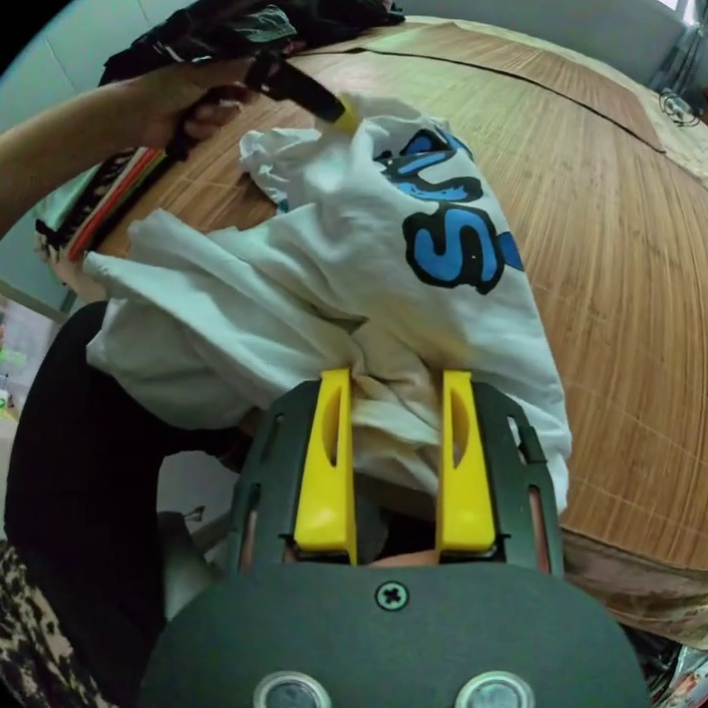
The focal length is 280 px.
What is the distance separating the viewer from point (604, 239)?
213 millimetres

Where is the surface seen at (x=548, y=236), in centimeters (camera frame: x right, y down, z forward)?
(18.8, -12.4, 22.2)

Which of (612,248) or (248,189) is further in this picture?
(248,189)

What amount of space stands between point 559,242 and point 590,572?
12.87 inches

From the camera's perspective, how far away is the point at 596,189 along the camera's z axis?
0.239 m

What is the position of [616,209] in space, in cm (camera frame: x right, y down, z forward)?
(32.1, -20.0, 22.5)

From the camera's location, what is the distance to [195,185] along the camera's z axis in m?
0.340

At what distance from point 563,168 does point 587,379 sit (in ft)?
0.985

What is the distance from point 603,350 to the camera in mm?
176

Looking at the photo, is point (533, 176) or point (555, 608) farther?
point (533, 176)

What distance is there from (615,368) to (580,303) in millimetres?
67

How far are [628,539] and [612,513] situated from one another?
0.037 metres

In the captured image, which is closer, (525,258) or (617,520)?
(617,520)

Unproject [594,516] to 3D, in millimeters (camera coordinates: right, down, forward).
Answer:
(180, 121, 134)

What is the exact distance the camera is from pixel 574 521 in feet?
0.449

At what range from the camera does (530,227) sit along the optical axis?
0.227 m

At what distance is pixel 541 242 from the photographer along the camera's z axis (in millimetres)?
220

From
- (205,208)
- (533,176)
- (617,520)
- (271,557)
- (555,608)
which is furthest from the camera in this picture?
(205,208)

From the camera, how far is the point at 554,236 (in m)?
0.221

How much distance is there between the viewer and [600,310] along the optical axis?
0.188 m

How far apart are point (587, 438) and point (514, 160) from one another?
333 millimetres

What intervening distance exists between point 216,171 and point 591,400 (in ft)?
1.743

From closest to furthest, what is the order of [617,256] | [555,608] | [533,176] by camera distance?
1. [555,608]
2. [617,256]
3. [533,176]
